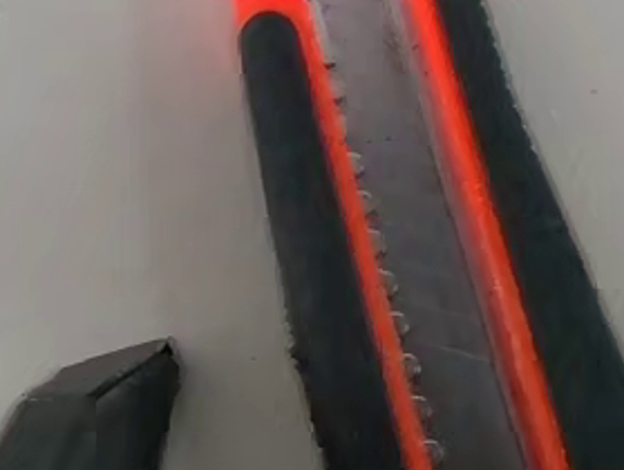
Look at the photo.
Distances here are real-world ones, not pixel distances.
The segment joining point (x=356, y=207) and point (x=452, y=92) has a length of 0.7in.
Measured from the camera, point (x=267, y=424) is 3.9in away.
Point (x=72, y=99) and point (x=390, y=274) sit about 1.8in from each other.
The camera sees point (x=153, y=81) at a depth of 4.4in.
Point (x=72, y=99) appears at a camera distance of 4.3in.
